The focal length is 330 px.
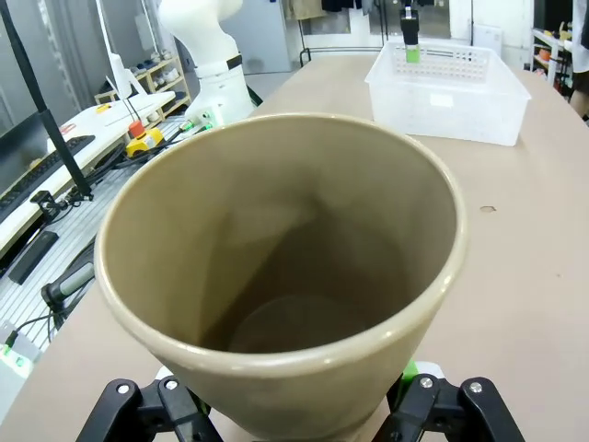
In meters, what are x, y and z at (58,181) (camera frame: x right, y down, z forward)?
(-0.615, -0.134, 0.711)

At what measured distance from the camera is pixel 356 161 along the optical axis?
0.360 feet

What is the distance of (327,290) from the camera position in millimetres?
154

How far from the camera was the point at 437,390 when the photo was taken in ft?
0.29

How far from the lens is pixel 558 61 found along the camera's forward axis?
5.700ft

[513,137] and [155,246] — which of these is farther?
[513,137]

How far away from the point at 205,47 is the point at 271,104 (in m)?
0.26

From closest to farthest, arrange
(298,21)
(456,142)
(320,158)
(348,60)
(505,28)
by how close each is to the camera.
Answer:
(320,158) → (456,142) → (348,60) → (505,28) → (298,21)

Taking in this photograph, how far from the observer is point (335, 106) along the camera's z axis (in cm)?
50.5

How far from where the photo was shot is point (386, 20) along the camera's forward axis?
3.07 meters

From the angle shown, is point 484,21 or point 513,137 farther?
point 484,21

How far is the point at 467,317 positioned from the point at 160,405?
0.665 feet

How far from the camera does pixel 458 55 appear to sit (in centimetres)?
51.3

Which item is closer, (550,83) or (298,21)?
(550,83)

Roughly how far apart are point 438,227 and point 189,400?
3.39 inches

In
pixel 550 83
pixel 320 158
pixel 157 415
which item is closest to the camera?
pixel 157 415

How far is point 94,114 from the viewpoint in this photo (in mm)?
1086

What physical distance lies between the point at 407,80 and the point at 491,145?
272mm

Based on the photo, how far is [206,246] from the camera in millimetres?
121

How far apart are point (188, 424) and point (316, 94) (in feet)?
1.86

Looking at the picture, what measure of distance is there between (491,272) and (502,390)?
0.10 metres

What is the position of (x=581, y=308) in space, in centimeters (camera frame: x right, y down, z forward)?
(22.2, 5.8, 18.6)

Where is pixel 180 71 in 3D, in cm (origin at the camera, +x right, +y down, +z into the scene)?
(-112.8, -159.9, 290.9)
